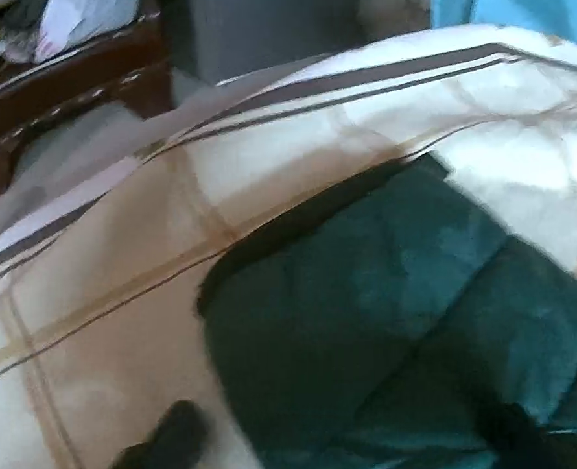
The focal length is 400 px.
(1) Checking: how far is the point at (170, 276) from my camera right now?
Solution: Somewhere near 150 millimeters.
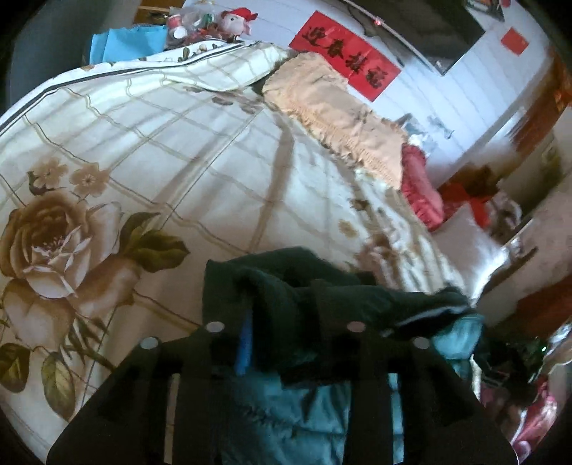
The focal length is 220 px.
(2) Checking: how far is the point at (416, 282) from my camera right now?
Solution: Somewhere near 418 millimeters.
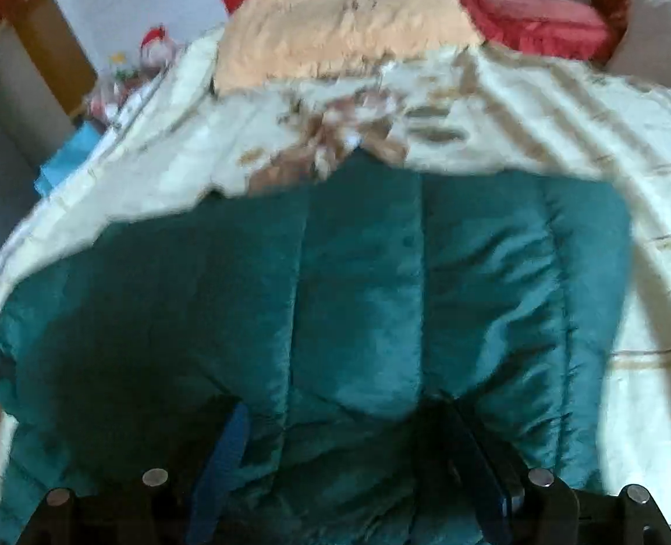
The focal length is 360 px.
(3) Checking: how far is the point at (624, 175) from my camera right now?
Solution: Somewhere near 223 millimeters.
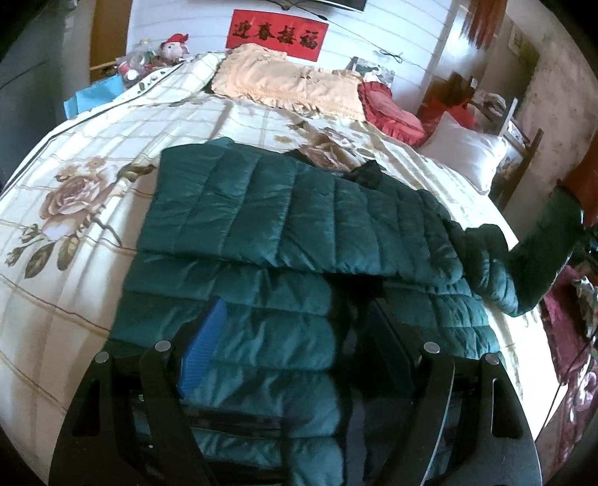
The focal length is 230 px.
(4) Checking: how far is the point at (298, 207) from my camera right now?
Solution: Somewhere near 235 millimeters.
